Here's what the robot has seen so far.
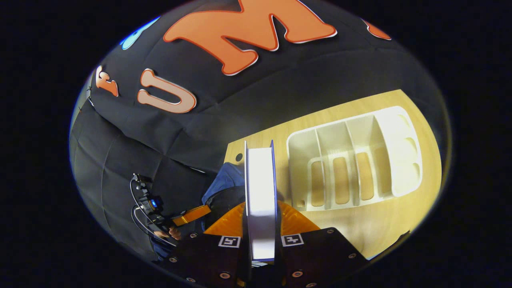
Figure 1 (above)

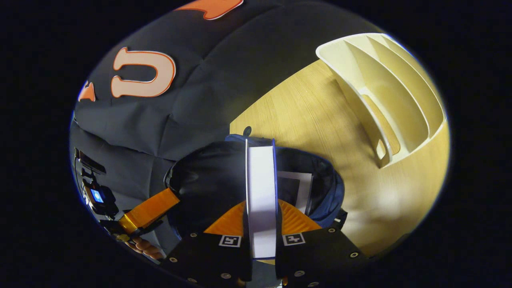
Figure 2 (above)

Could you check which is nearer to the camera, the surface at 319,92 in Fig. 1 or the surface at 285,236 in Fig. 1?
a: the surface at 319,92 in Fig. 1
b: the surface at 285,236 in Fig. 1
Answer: b: the surface at 285,236 in Fig. 1
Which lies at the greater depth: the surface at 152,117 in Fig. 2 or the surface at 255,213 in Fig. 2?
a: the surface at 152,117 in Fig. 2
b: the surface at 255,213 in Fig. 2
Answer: a: the surface at 152,117 in Fig. 2
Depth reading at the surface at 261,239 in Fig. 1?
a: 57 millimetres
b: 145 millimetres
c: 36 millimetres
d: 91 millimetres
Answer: d: 91 millimetres
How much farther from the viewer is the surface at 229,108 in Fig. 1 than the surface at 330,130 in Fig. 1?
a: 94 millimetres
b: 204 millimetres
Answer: b: 204 millimetres
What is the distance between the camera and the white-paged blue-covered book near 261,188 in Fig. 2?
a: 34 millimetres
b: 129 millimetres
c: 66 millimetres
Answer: b: 129 millimetres
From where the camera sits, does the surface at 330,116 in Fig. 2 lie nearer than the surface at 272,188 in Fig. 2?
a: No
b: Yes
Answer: a: No
